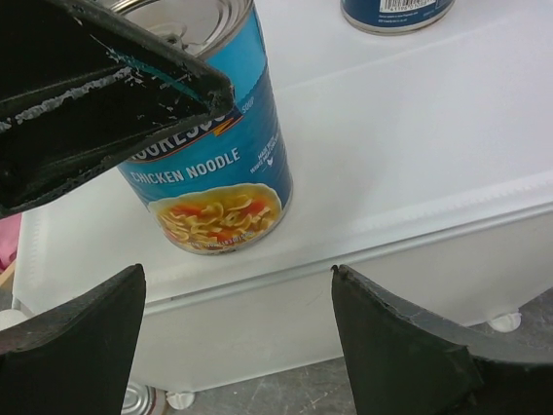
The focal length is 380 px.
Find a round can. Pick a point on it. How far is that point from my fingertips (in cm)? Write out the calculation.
Where the fingertips would meet: at (236, 278), depth ~ 14.9 cm
Round can: at (376, 17), depth ~ 27.3 cm
Forward = object depth - fingertip depth = 27.3 - 14.9 = 12.4 cm
Right of the fingertips ~ 10.0 cm
Down from the fingertips ~ -17.5 cm
Straight-line distance = sqrt(forward**2 + right**2 + down**2) = sqrt(12.4**2 + 10.0**2 + (-17.5)**2) = 23.7 cm
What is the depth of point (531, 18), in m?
0.255
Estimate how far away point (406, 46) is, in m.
0.271
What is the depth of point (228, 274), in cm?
20.9
